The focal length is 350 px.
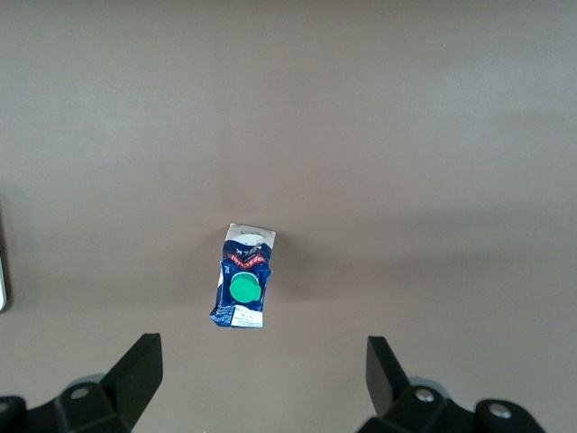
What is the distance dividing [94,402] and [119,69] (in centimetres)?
54.3

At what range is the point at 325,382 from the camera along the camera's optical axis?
2.081ft

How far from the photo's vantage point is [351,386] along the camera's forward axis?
63.7 cm

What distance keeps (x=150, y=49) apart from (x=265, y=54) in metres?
0.17

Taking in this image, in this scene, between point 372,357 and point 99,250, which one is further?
point 99,250

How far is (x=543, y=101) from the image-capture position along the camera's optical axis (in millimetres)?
546

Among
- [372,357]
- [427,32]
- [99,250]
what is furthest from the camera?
[99,250]

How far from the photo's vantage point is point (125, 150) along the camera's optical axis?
21.54 inches

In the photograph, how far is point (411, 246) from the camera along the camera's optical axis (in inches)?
23.13

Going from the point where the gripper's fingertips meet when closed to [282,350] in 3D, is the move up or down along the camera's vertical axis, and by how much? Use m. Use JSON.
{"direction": "down", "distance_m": 0.176}

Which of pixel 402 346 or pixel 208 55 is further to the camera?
pixel 402 346

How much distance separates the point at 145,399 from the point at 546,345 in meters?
0.74

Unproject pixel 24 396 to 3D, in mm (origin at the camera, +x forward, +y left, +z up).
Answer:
(627, 481, -323)

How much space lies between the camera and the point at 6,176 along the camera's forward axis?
55.1cm

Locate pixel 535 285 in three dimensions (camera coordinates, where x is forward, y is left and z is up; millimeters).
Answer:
(606, -431, -119)

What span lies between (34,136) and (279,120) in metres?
0.38

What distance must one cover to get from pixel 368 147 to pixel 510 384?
518mm

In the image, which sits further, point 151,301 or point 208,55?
point 151,301

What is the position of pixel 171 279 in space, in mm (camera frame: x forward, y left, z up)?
(590, 201, -104)

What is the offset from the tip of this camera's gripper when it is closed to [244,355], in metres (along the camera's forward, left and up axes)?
(0.457, 0.071, -0.186)

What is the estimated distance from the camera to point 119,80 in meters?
0.53

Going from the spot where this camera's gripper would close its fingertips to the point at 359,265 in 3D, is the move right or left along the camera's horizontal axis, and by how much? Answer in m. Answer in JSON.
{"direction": "right", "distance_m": 0.127}

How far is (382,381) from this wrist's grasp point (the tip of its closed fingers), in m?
0.06

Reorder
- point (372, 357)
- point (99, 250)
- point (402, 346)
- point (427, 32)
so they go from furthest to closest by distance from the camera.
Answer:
point (402, 346) → point (99, 250) → point (427, 32) → point (372, 357)

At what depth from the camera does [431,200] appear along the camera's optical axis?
573 mm

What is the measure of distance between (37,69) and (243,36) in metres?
0.32

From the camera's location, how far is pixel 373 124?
1.797ft
